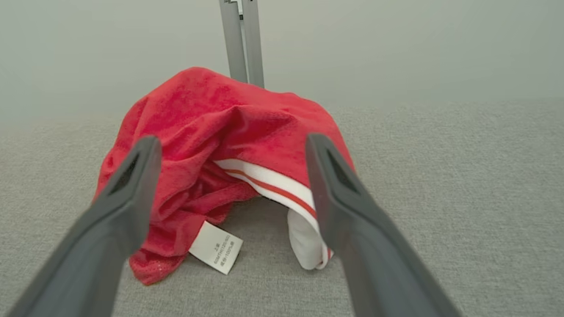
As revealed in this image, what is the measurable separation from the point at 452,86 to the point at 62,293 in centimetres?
81.9

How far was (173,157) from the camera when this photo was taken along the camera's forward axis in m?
0.23

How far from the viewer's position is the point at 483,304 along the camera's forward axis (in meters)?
0.24

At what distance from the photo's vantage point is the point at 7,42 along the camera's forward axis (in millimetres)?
765

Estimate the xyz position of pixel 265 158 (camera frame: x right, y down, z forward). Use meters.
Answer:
(-0.011, 0.000, 0.234)

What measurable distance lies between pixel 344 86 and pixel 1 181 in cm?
63.2

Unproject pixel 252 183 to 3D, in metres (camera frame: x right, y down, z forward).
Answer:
(-0.019, 0.017, 0.240)

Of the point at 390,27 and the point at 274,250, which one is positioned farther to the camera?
the point at 390,27

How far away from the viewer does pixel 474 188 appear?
1.056 ft

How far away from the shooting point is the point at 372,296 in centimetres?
7.1

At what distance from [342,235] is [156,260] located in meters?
0.20

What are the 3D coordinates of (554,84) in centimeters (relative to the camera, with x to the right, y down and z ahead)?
(51.1, -14.4, 75.7)

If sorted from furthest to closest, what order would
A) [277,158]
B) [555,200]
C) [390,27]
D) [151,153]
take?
[390,27]
[555,200]
[277,158]
[151,153]

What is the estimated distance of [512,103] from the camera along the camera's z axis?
46.4cm

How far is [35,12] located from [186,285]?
0.81 meters

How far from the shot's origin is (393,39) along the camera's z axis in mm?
724

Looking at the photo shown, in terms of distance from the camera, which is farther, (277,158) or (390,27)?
(390,27)

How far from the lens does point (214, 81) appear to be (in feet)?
0.93

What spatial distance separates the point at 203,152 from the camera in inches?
9.25

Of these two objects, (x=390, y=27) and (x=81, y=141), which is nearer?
(x=81, y=141)

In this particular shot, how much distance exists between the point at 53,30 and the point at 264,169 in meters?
0.79

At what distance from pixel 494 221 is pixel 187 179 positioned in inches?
8.68

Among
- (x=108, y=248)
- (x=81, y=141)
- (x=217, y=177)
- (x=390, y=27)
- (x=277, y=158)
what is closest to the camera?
(x=108, y=248)
